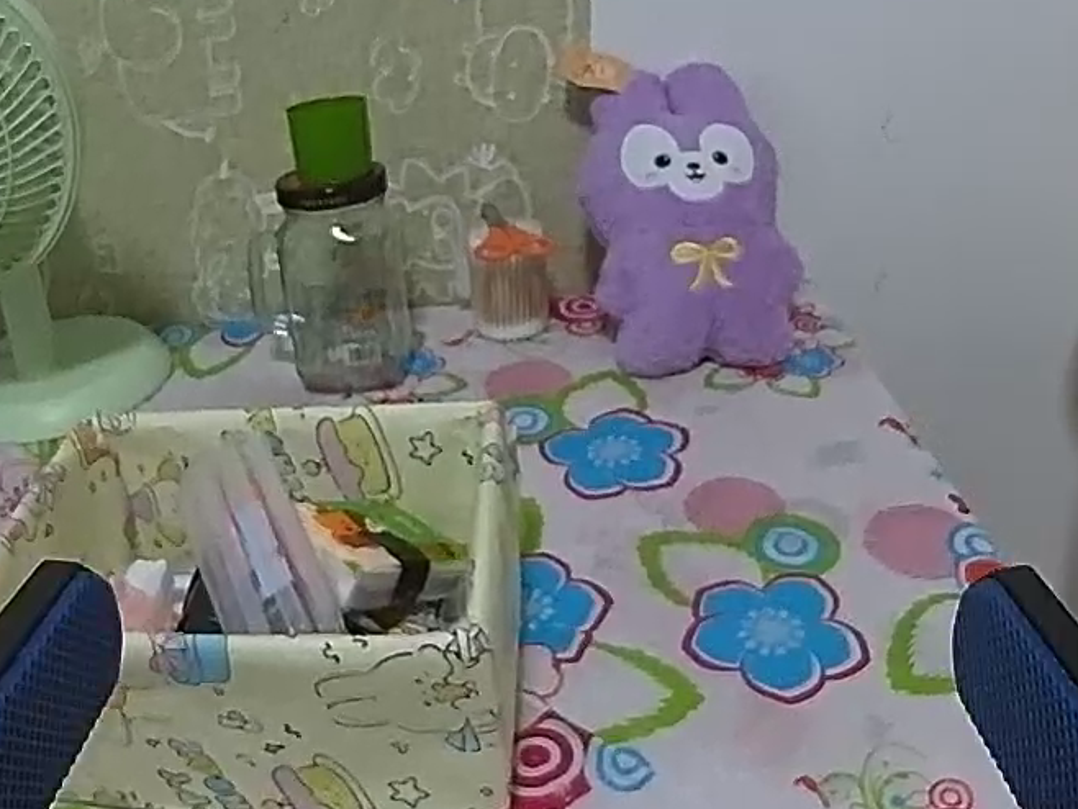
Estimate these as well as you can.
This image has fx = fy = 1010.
In the camera image, which way does the gripper travel when it goes straight from the green lid over to the purple plush toy: right or left?
right

Would nudging the camera leftward bring the purple plush toy closer to the middle of the view?
no

Which side of the image has the green lid in it, right or left?
left

